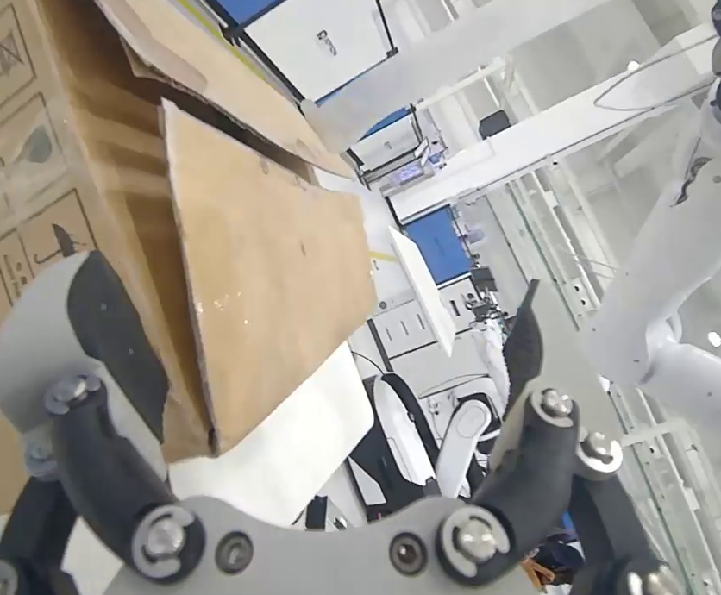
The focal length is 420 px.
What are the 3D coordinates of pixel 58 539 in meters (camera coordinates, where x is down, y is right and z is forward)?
(0.046, -0.057, 0.074)

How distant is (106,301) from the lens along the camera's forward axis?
3.71 inches

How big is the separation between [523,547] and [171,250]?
0.13 meters

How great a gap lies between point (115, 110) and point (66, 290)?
0.313 ft

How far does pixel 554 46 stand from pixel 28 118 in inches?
272.74

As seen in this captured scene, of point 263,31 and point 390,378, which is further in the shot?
point 263,31

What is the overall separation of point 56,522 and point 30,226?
10.4 cm

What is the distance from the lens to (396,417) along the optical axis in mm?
1984

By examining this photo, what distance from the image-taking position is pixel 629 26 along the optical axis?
4.55 metres

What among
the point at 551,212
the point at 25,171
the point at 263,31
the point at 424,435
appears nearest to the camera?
the point at 25,171

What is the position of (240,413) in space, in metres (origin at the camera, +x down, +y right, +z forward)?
(0.041, -0.043, 0.146)

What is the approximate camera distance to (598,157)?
19.991ft

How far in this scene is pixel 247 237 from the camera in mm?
170

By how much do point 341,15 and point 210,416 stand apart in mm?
3584

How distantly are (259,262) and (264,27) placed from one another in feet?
10.96

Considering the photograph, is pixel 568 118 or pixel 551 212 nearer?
pixel 568 118

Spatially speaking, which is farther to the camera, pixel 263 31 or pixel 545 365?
pixel 263 31

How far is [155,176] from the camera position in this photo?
0.488 ft

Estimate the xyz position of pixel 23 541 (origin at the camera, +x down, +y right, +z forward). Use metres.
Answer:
(0.045, -0.060, 0.069)

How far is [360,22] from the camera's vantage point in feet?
10.21

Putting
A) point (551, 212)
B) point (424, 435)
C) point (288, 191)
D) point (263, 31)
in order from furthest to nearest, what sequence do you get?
1. point (551, 212)
2. point (263, 31)
3. point (424, 435)
4. point (288, 191)

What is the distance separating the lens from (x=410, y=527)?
0.07 meters

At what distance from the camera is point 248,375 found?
0.511 ft
